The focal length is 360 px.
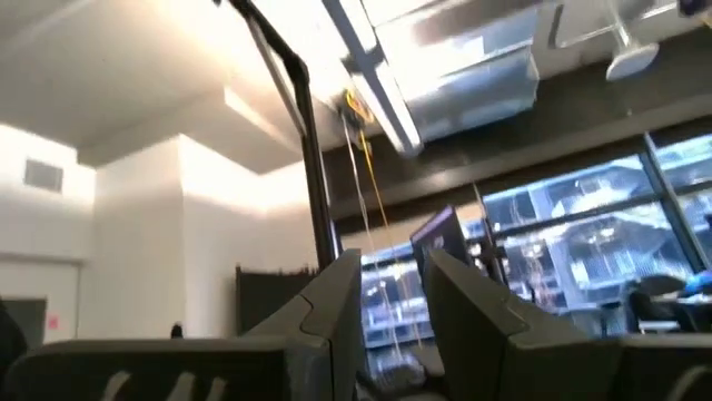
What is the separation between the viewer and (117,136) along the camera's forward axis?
10.960 feet

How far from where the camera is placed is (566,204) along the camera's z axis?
3538mm

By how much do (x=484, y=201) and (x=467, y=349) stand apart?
12.900 ft

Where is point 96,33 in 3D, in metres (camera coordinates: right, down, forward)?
(-1.793, -1.126, 2.401)

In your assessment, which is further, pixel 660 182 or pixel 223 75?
pixel 660 182

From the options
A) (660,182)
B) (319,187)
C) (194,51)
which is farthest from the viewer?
(660,182)

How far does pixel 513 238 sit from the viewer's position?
11.915 ft

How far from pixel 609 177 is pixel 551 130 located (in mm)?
700

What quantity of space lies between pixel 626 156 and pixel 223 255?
12.984ft

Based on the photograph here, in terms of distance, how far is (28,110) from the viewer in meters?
2.859

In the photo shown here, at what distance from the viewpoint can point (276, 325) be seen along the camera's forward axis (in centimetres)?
6.1

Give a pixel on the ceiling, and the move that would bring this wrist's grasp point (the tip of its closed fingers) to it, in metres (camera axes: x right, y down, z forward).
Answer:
[250,128], offset (-1.069, -0.708, 3.302)

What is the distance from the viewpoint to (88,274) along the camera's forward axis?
3205mm

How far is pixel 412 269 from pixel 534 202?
1.413m

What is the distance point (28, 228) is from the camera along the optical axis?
9.461ft

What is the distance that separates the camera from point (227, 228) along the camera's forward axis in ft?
11.381

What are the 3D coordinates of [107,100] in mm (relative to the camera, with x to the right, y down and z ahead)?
(-2094, -826, 2929)

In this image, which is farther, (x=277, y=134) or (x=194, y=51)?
(x=277, y=134)
